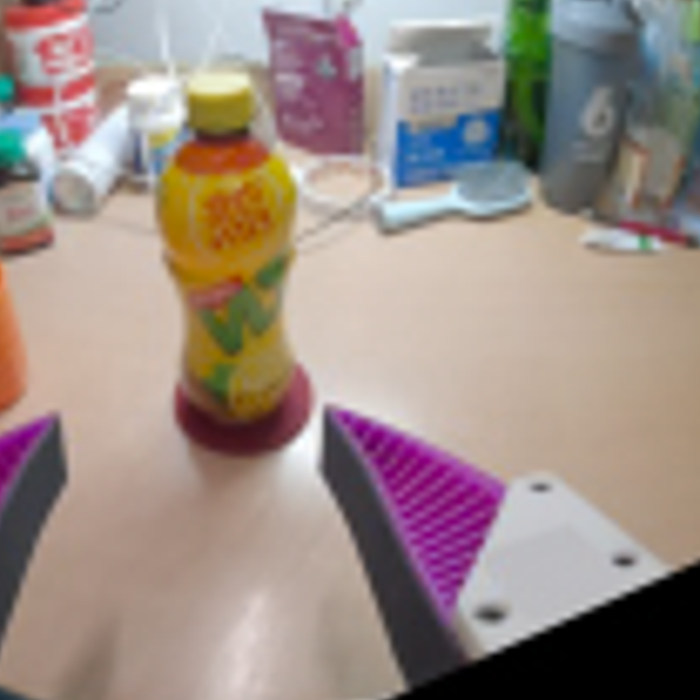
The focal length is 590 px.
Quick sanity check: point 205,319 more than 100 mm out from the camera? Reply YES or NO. YES.
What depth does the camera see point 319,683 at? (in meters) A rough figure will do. Around 0.26 m.
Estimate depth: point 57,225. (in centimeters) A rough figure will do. Around 51 cm.
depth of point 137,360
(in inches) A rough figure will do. Around 16 in.
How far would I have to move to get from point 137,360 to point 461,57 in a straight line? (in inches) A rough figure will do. Around 16 in.
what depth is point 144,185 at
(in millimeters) Around 562 mm.
